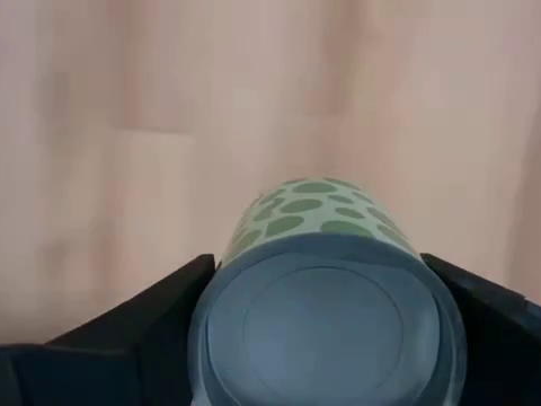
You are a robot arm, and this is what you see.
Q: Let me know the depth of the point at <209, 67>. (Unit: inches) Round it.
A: 9
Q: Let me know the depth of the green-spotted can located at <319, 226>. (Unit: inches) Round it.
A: 3
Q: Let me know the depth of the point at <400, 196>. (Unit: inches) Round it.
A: 9
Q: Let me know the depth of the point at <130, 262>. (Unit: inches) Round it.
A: 9
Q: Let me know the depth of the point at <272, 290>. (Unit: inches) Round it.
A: 3
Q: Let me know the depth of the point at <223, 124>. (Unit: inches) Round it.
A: 9
